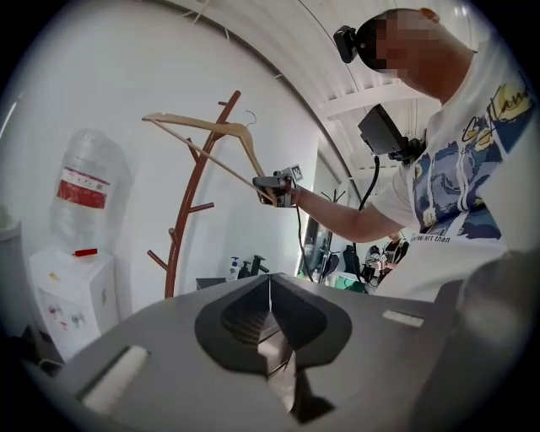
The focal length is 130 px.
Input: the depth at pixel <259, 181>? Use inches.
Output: 14.9 in.
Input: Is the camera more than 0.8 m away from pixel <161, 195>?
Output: No.
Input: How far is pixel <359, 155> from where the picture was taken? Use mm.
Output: 2103 mm.
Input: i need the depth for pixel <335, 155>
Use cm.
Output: 207.3 cm.
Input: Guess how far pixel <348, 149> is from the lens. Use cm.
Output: 205.9 cm.
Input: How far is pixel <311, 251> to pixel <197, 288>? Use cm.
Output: 190.1 cm.
